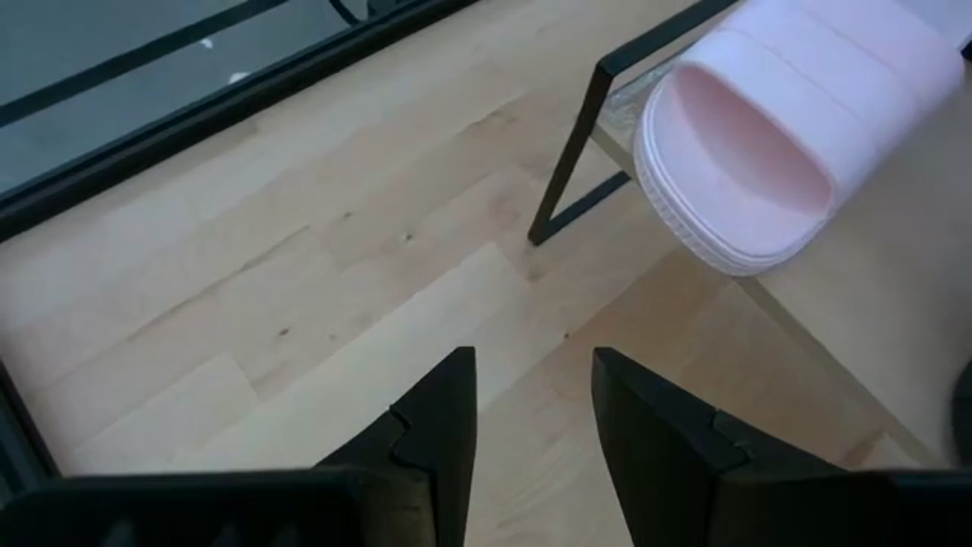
finger-to-pink slide at <795, 96> gap: 171 mm
